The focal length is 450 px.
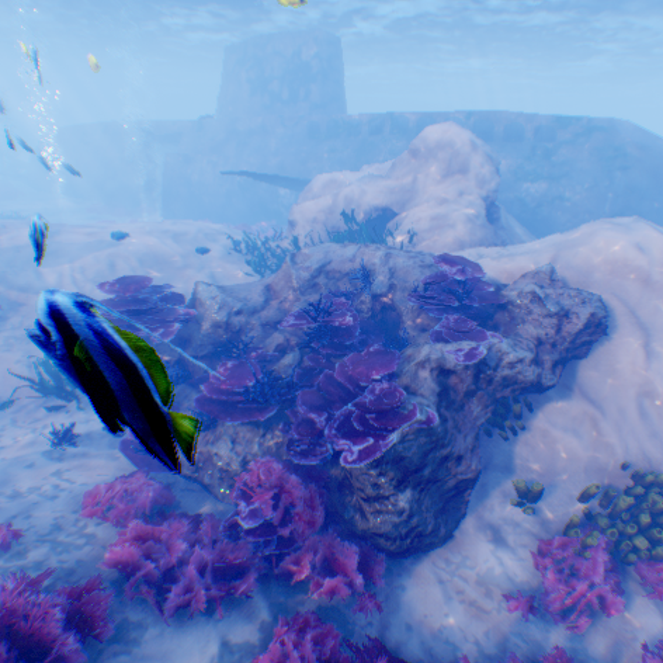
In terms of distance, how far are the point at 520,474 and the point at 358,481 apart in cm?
318

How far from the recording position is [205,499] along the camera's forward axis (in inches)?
297

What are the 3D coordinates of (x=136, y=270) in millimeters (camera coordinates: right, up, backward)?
(-5519, 1805, -13326)

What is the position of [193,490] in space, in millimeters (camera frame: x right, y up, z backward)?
(-2226, -2577, -7722)

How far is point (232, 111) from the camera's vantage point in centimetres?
2921

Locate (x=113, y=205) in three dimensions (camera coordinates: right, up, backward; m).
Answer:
(-15.12, 8.91, -32.37)

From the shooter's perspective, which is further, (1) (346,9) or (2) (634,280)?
(1) (346,9)

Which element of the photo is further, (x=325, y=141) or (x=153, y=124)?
(x=153, y=124)

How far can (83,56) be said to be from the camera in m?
52.6

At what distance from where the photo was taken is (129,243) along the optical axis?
14.4 metres

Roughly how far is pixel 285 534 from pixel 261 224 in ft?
74.8

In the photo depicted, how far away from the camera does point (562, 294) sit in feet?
24.4

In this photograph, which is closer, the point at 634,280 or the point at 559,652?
the point at 559,652

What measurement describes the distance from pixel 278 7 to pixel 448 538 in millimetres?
31285

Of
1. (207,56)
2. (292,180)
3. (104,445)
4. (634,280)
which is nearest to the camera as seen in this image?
(634,280)

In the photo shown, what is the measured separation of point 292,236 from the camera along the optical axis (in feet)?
48.4

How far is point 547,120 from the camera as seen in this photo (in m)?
17.8

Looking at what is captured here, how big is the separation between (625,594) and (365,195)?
11970 millimetres

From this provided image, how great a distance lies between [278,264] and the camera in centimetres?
1423

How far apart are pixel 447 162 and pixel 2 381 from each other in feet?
42.5

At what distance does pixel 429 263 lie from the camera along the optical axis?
9.54 meters

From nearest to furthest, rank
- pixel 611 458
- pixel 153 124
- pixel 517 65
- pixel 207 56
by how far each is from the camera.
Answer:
pixel 611 458 < pixel 153 124 < pixel 517 65 < pixel 207 56

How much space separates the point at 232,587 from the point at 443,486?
309cm
